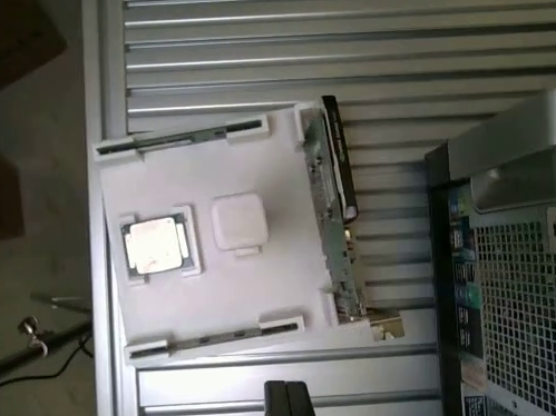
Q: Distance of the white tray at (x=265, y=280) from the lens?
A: 367 mm
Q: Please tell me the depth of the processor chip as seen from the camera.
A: 353 mm
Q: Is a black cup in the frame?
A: no
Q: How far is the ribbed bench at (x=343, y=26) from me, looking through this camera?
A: 403 mm
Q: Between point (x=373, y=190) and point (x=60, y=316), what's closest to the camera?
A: point (x=373, y=190)
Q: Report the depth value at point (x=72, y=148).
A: 1224 mm
